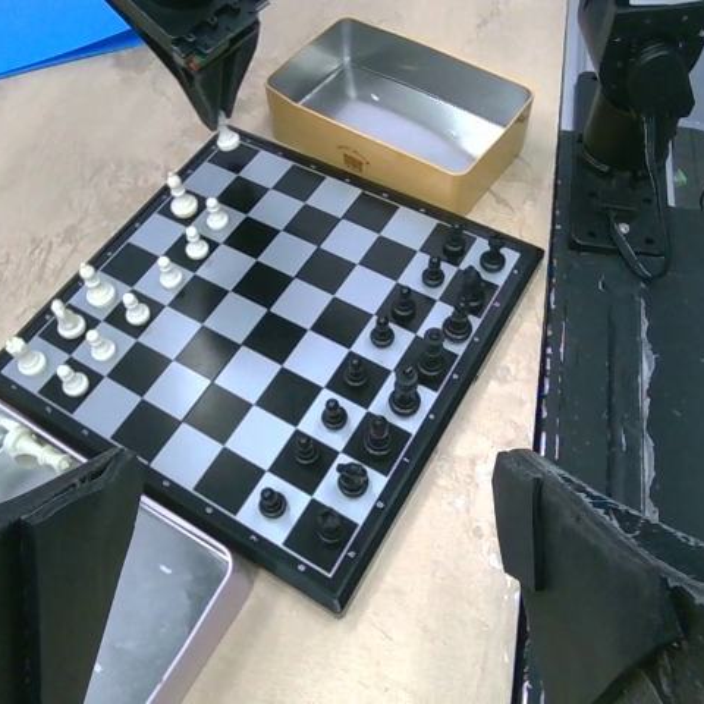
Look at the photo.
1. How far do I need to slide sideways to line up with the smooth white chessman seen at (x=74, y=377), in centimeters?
Measured sideways from the fingers, the position of the smooth white chessman seen at (x=74, y=377) is 17.0 cm left.
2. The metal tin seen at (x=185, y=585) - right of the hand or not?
no
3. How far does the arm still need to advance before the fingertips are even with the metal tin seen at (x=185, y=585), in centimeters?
Along where the gripper points, the separation between its tips and the metal tin seen at (x=185, y=585) is 6.1 cm.
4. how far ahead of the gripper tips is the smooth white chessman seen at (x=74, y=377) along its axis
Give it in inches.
The axial distance from the jaws to the smooth white chessman seen at (x=74, y=377) is 6.9 in.
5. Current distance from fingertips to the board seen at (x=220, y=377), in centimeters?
Distance from the claw tips to the board seen at (x=220, y=377) is estimated at 26.7 cm.
